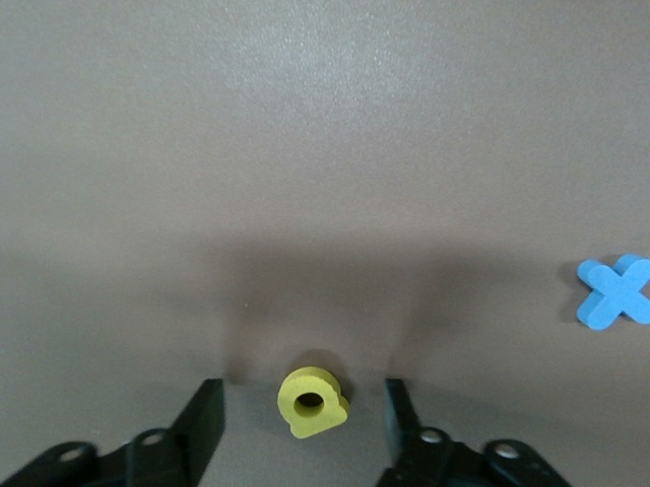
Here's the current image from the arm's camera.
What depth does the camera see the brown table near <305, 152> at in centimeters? 13.6 centimetres.
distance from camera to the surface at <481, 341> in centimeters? 14.5 centimetres.
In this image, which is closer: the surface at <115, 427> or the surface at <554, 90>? The surface at <554, 90>.
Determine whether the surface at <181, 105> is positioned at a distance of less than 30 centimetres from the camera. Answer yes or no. Yes.
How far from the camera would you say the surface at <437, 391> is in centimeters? 15.0 centimetres.
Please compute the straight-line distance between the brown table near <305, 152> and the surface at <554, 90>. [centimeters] 8.4 centimetres.
